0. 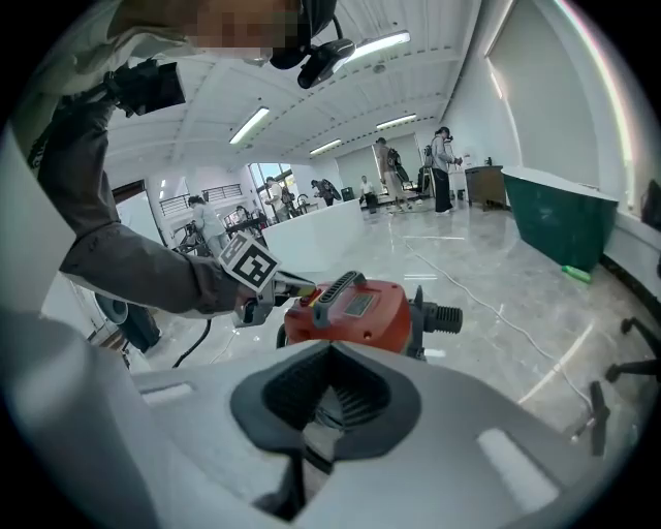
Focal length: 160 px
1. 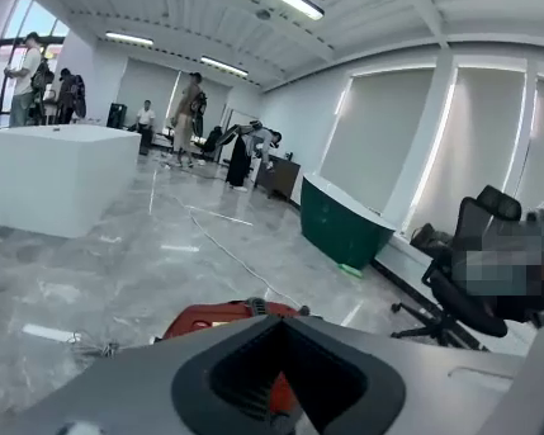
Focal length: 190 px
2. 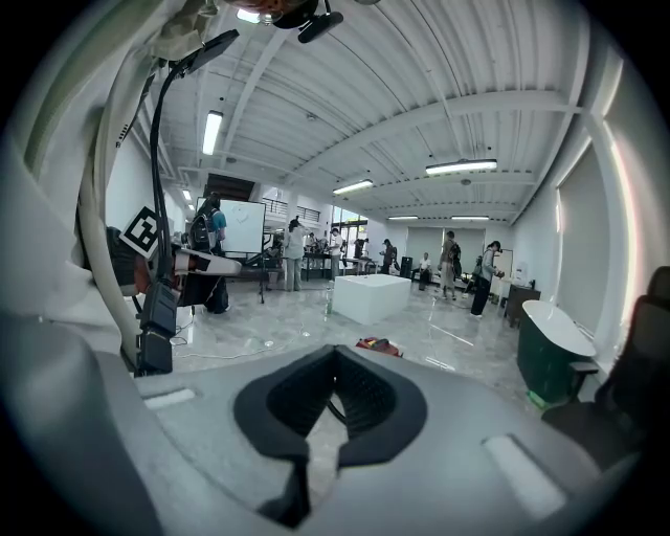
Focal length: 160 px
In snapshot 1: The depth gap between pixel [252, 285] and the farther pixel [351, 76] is 1.62 metres.
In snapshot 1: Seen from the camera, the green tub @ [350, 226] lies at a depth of 1.61 metres.
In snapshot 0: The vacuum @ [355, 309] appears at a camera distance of 0.26 metres.
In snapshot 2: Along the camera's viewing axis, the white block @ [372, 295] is 2.07 metres out.
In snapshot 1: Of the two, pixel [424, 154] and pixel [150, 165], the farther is pixel [150, 165].
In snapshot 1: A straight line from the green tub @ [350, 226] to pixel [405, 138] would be 1.47 metres long.
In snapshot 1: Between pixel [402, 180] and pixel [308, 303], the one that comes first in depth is pixel [308, 303].
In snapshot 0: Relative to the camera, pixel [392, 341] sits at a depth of 0.21 metres.
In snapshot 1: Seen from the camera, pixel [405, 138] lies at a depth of 1.97 metres.
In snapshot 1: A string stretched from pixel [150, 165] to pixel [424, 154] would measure 4.08 metres.
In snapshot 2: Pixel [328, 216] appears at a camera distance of 5.80 metres.
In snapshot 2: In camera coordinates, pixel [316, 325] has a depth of 1.99 metres.
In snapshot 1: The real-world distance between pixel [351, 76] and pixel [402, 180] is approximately 2.20 metres.
